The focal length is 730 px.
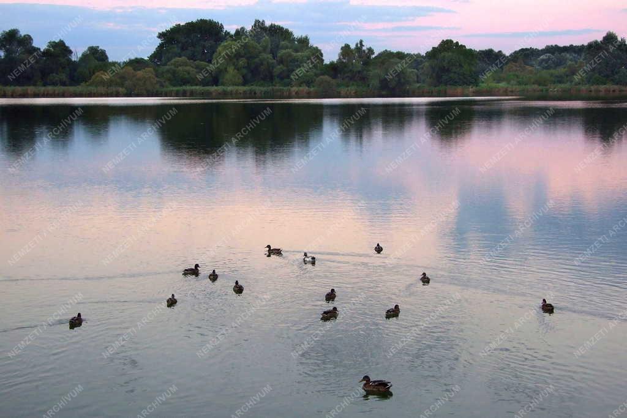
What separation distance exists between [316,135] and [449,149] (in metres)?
16.7

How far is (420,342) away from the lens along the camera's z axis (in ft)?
66.5

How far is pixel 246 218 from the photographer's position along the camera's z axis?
34.9m

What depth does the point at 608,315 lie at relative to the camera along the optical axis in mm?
21922

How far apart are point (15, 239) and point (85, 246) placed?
137 inches

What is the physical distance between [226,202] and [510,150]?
3133cm

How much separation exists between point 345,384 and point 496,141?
5362 cm

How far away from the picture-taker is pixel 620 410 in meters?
16.5

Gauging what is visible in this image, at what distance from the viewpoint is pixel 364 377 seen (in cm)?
1772

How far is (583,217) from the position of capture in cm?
3469

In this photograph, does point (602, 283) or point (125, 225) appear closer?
point (602, 283)

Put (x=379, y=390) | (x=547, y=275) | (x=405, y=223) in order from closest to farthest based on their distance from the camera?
(x=379, y=390), (x=547, y=275), (x=405, y=223)

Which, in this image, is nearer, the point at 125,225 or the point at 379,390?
the point at 379,390

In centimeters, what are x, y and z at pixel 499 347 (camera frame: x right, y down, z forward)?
(507, 378, 1986)

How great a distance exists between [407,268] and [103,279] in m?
10.9

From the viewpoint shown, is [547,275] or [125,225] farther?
[125,225]

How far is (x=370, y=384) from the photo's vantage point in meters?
17.4

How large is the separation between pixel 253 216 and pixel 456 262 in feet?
37.7

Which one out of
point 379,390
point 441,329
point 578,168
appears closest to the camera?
point 379,390

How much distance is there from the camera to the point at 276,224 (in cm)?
3359

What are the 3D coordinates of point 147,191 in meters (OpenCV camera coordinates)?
(-9.72, -1.04, 42.88)

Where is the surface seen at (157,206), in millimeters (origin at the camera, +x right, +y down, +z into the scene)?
(-8153, -128, 38062)

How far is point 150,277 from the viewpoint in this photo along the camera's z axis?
2608cm
